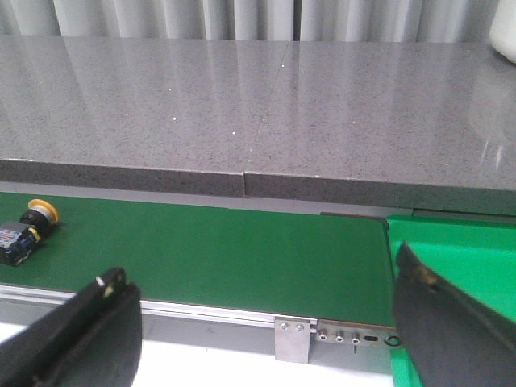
Question: Quick one: fingertip distance to the green conveyor belt at (319, 266)?
Answer: Around 313mm.

